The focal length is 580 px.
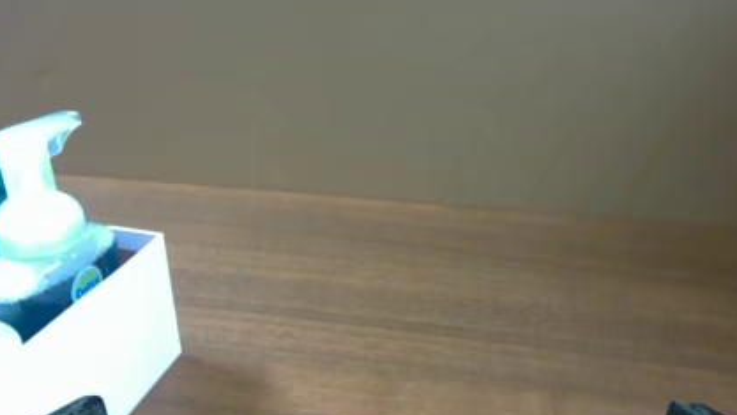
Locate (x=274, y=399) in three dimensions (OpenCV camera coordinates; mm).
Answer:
(-58, 120, 358)

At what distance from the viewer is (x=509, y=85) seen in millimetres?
570

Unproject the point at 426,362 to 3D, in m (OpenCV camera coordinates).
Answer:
(0.041, 0.107, 0.392)

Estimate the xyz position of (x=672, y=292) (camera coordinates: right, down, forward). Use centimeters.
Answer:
(26.3, 7.3, 47.8)

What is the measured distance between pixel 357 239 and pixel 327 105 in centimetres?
15.0

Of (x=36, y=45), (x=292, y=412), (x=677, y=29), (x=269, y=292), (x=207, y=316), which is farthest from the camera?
(x=36, y=45)

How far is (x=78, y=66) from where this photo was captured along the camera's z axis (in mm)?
627

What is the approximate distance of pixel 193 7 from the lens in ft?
1.911

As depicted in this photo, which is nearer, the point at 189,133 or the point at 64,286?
the point at 64,286

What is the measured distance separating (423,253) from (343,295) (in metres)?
0.102

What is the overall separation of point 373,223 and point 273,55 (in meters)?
0.199

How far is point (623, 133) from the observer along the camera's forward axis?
57.4cm

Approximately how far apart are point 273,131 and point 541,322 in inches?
13.75

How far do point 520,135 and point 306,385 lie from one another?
352 mm

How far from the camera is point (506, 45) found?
1.815ft

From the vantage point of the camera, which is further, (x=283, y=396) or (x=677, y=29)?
(x=677, y=29)

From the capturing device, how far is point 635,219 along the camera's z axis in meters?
0.607

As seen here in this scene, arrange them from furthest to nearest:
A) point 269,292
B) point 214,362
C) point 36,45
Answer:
point 36,45 > point 269,292 > point 214,362

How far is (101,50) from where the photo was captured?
61.5 centimetres

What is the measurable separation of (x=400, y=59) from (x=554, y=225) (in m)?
0.234

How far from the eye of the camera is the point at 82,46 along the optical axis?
2.026 feet

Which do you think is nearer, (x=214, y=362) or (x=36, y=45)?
(x=214, y=362)

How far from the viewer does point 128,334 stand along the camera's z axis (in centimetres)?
33.5
